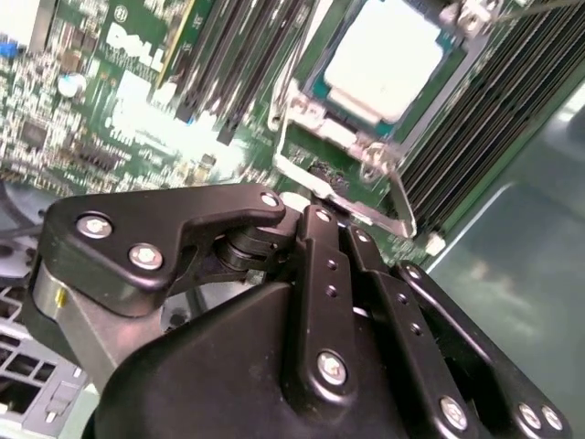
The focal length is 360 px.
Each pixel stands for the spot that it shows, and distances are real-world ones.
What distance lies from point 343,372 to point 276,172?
0.14m

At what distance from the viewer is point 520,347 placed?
14.5cm

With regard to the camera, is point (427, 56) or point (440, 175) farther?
point (440, 175)

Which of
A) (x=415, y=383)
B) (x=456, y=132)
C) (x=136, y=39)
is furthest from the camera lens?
(x=456, y=132)

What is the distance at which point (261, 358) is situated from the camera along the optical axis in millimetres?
67

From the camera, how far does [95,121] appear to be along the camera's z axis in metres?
0.18

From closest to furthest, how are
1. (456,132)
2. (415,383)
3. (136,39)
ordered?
(415,383), (136,39), (456,132)

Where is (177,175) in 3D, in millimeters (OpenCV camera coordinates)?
(-60, -22, 192)

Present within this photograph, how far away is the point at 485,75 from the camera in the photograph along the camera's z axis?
17.2 cm

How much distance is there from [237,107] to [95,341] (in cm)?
13.3

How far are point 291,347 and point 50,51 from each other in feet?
0.58

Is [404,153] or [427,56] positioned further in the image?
[404,153]

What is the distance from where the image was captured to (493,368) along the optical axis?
0.09 metres

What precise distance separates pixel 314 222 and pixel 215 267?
0.111ft

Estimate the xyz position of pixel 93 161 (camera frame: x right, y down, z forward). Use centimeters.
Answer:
(-10.2, -2.9, 18.7)

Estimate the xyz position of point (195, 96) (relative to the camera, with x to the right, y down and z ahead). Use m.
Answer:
(-0.043, -0.055, 0.164)

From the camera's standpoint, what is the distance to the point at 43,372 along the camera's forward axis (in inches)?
7.16

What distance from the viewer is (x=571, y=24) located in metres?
0.16

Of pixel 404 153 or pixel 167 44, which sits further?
pixel 404 153

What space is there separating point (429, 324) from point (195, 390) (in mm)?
76

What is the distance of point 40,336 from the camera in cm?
7.9

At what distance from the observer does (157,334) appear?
0.228 ft

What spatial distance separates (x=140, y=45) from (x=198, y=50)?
2.8 cm
